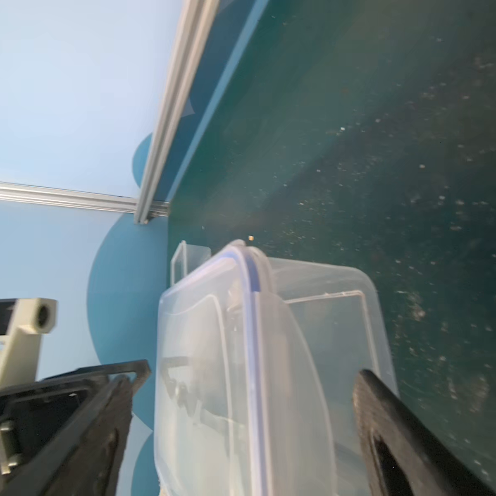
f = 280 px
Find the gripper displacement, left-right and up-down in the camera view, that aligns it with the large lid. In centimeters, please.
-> Right: 0.5 cm, down: 1.3 cm
